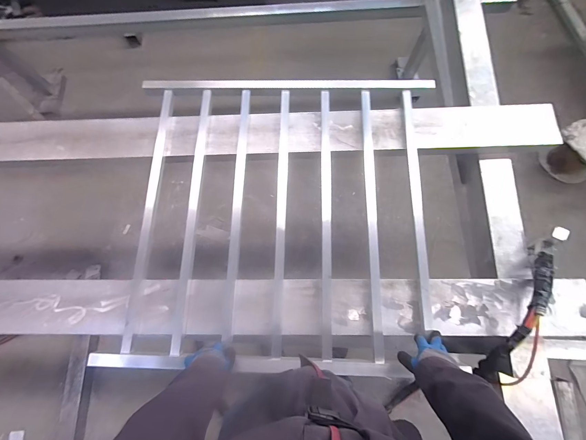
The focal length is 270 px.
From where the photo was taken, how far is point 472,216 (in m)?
0.97

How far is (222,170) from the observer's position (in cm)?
161.9

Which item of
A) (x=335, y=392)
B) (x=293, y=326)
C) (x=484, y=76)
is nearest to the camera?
(x=335, y=392)

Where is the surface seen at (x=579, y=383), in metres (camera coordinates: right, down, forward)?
(1.486, 0.846, 1.409)

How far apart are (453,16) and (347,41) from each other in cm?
73.9

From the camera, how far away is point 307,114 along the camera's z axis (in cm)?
94.5

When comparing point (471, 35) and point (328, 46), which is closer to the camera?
point (471, 35)

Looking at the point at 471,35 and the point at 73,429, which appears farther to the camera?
the point at 73,429

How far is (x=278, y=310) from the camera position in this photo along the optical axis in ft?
2.43

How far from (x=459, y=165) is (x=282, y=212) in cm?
73.5

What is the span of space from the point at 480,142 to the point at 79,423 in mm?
2180

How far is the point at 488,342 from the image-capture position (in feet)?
2.80

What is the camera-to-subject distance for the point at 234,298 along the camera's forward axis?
2.525 ft

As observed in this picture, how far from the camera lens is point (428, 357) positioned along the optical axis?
0.61 metres

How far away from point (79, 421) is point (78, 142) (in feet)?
4.54

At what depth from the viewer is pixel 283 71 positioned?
1.92m

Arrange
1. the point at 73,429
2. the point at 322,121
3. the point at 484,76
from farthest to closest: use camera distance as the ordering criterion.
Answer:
the point at 73,429, the point at 484,76, the point at 322,121

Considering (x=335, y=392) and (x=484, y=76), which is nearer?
(x=335, y=392)

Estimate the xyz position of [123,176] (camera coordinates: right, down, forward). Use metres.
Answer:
(-1.156, -0.300, 1.858)

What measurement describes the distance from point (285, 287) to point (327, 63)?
5.595 ft

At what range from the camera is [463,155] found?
102.3 centimetres

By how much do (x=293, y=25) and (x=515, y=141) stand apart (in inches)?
58.06

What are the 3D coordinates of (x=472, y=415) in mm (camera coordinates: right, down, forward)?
(278, 302, 421)
